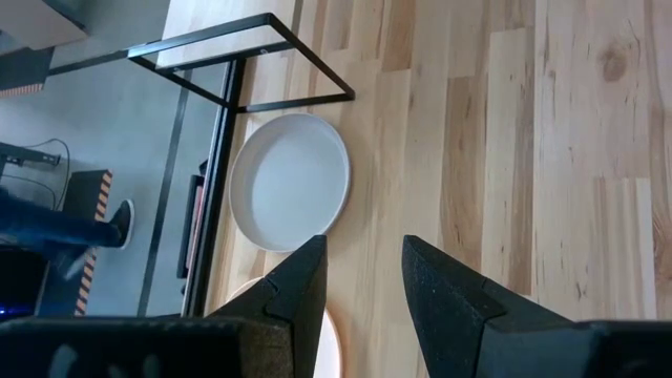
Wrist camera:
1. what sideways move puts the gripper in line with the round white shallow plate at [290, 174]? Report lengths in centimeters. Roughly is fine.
Just about 8 cm to the left.
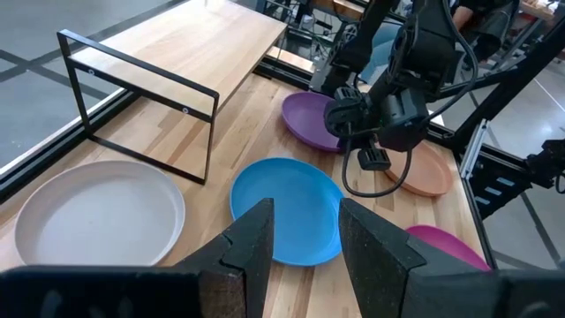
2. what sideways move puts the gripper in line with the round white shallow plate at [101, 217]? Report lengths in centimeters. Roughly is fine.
Just about 25 cm to the left.
